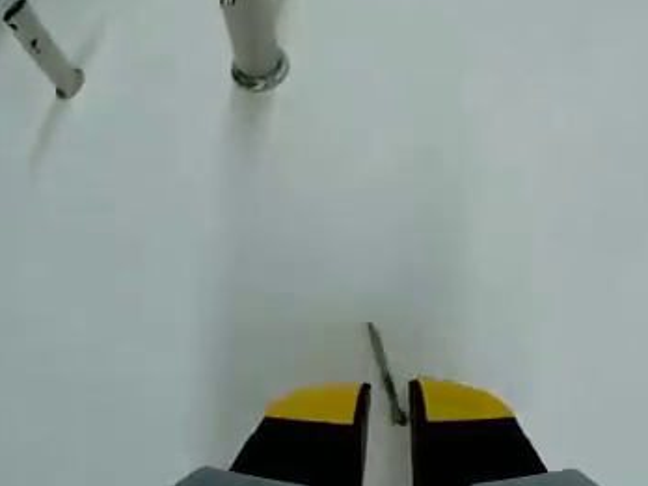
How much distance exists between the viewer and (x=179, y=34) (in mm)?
173

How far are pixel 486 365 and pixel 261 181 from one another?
0.362 ft

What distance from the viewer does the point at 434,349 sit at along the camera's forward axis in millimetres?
134

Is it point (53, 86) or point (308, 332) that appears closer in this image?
point (308, 332)

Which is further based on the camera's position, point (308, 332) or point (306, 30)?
point (306, 30)

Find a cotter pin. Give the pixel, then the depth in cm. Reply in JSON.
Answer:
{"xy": [380, 360], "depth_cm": 13.4}

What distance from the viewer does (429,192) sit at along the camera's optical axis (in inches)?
5.85

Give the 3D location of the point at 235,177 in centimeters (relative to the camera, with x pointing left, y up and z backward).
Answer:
(3.5, 2.5, -15.2)

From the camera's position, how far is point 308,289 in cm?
14.1

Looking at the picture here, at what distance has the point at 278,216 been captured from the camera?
0.148m

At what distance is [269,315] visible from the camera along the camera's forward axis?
13.9 cm

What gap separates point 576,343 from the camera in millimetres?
132

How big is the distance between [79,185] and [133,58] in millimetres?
71

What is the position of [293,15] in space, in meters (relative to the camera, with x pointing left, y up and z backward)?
(0.018, 0.112, -0.174)

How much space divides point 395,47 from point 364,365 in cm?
14.0

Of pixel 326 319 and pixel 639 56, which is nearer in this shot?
pixel 326 319

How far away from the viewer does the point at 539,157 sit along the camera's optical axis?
15.2 centimetres

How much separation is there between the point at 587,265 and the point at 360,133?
0.112 meters
